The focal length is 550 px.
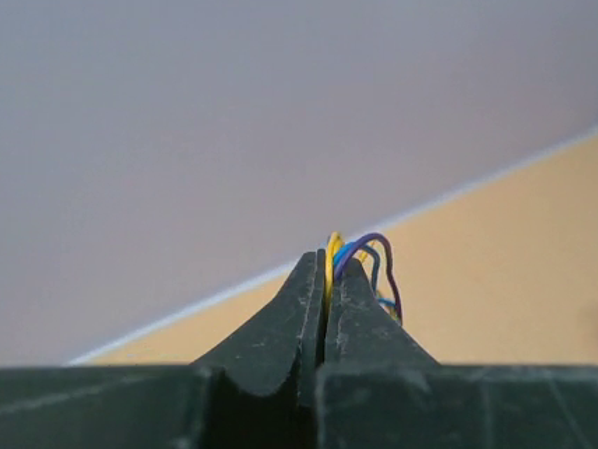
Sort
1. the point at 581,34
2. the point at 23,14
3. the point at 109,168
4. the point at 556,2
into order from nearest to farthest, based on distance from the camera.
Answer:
the point at 23,14, the point at 109,168, the point at 556,2, the point at 581,34

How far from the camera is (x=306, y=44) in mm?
585

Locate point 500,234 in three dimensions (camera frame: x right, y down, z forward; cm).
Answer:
(28.4, 1.4, 74.6)

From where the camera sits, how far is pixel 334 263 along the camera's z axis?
13.5 centimetres

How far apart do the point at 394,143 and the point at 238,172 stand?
216 mm

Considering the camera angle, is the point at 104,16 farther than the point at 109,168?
No

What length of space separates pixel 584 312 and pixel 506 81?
1.085 ft

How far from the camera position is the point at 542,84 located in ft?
2.524

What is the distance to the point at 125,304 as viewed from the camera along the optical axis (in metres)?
0.702

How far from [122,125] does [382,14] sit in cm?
30.3

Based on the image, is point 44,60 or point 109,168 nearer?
point 44,60

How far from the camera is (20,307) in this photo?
643 mm

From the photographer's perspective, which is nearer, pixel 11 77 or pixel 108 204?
pixel 11 77

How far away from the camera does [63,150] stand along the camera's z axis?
551 millimetres

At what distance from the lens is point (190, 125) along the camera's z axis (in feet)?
1.932

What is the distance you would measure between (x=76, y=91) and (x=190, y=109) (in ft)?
0.359

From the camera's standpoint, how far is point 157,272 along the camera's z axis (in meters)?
0.692

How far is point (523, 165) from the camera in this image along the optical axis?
2.786ft

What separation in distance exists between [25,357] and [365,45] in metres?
0.545

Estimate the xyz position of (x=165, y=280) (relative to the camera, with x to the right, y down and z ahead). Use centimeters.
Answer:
(-16.5, 6.9, 70.5)

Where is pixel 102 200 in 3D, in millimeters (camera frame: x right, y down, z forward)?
(-207, -26, 602)

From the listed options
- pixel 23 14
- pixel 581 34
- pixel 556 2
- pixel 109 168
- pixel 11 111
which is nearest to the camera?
pixel 23 14

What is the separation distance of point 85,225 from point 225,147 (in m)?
0.171
